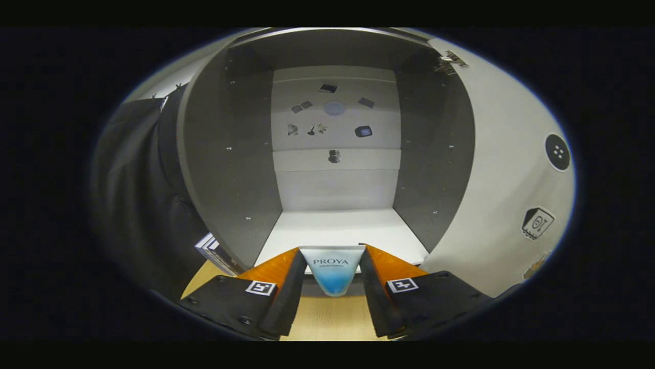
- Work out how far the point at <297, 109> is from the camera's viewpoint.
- It's about 16.9 in away.
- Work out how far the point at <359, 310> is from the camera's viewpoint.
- It's about 17.2 in away.
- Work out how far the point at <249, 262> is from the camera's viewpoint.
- It's about 11.8 in away.
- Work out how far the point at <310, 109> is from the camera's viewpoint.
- It's about 17.0 in away.
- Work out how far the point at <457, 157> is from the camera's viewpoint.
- It's about 8.6 in away.
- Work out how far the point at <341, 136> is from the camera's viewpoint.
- It's about 18.6 in away.
